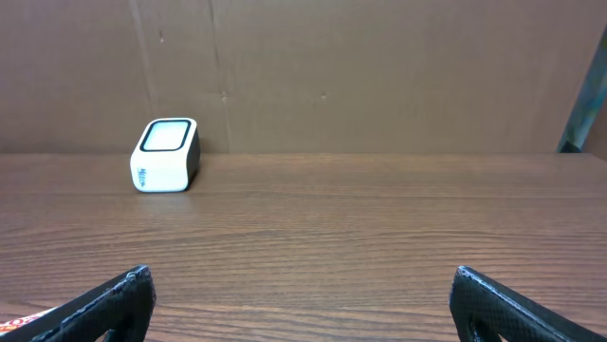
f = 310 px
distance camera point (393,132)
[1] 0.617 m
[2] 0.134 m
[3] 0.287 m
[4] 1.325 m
1
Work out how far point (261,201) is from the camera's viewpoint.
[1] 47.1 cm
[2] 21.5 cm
1
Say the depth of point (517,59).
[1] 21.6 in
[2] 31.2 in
1
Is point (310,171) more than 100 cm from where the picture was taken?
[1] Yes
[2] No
2
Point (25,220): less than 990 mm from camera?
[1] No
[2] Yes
2
